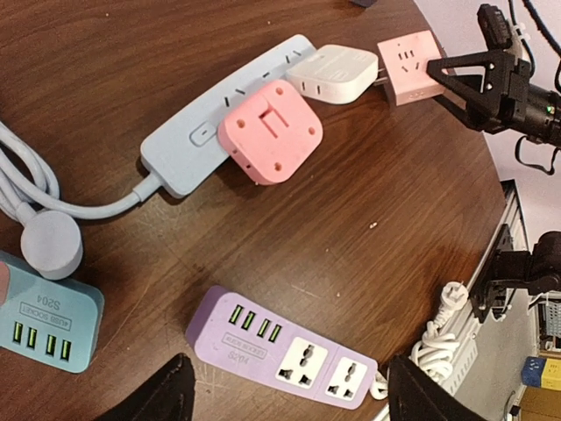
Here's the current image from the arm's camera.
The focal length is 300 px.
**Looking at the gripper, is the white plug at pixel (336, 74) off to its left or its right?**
That's right.

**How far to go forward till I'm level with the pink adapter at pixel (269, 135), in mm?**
The pink adapter at pixel (269, 135): 125 mm.

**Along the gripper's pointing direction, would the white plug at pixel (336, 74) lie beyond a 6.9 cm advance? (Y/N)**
Y.

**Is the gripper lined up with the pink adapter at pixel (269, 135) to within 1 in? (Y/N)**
N.

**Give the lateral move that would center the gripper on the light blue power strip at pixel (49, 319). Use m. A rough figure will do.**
About 0.13 m left, I think.

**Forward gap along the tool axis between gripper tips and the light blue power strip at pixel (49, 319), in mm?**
Still 22 mm.

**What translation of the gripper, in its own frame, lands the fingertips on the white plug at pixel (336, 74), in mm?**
Move 31 mm right, 101 mm up and 148 mm forward.

